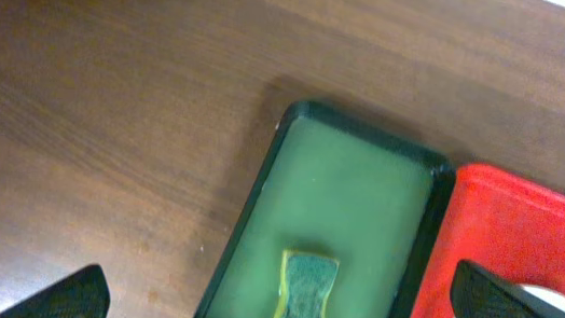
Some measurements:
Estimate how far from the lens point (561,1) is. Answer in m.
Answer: The camera is 0.448 m from point (561,1).
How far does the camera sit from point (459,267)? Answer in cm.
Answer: It's 9.3 cm away.
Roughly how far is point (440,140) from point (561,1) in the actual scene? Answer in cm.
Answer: I'd say 25.7 cm.
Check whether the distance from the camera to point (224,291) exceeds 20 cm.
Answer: yes
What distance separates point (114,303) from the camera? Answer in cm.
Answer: Point (114,303) sits about 35.9 cm away.
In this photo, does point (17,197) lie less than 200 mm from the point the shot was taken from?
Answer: no
